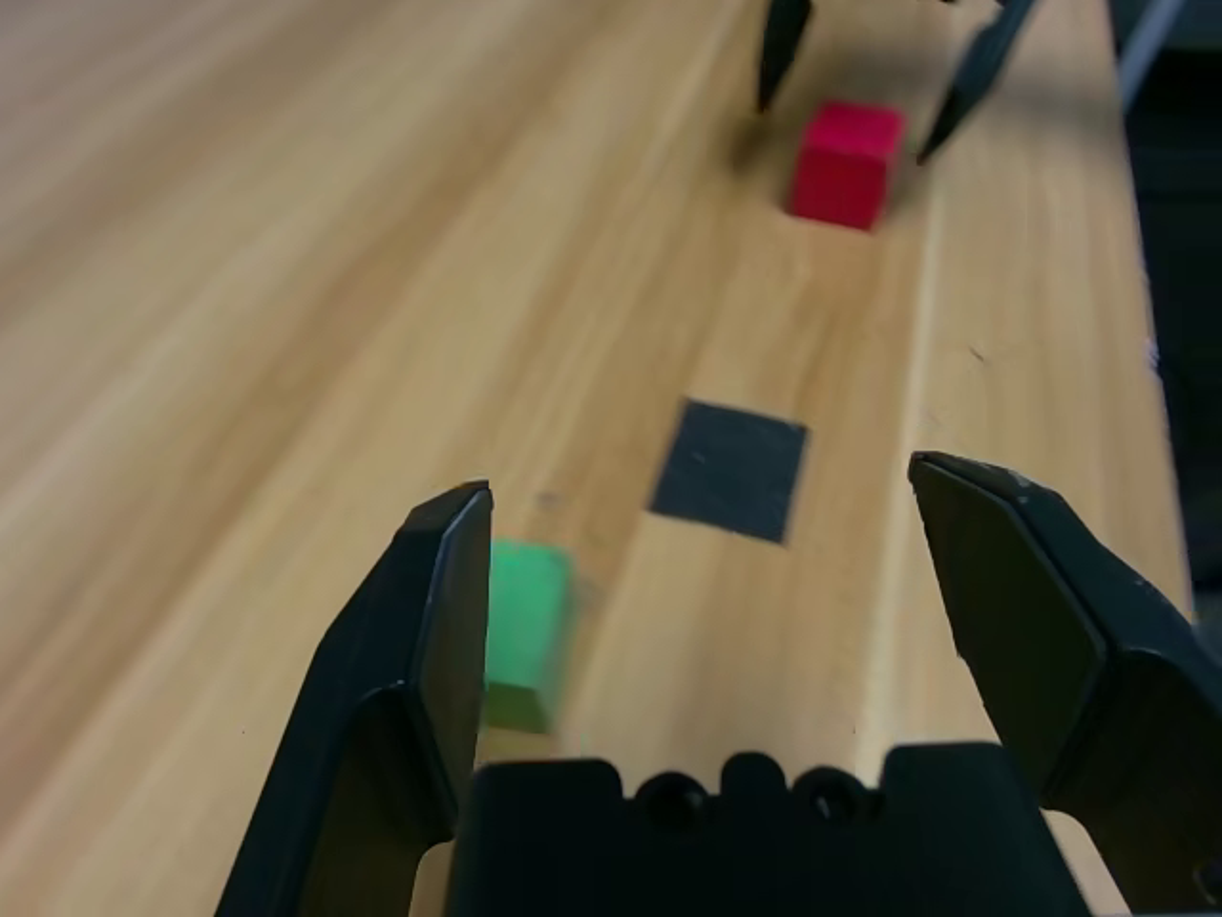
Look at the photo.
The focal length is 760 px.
The Euclidean distance from the red block at pixel (850, 144) to the green block at pixel (527, 591) measures 25.7 cm.
The nearer to the camera, of the green block at pixel (527, 591) and the red block at pixel (850, 144), is the green block.
From the image, the width of the red block at pixel (850, 144) is estimated at 4.1 cm.
